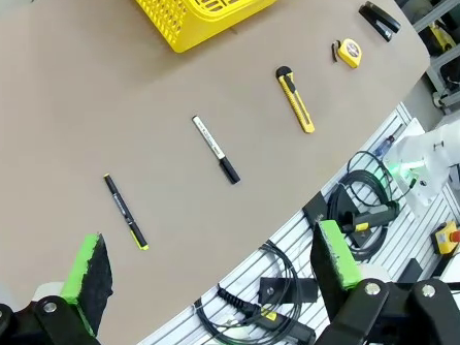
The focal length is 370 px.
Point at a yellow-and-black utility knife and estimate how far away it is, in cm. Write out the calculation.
Position in the image: (285, 76)
Edges: (280, 66), (312, 131)
Apparent size = √((312 − 280)² + (131 − 66)²) = 72 px
Actual size ≈ 14.5 cm
Depth = focal length × actual size ÷ apparent size = 370 × 14.5 ÷ 72 = 74.5 cm
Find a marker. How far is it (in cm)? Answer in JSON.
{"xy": [226, 164], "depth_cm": 63.9}
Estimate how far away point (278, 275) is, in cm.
75.6
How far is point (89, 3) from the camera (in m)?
0.667
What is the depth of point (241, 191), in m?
0.641
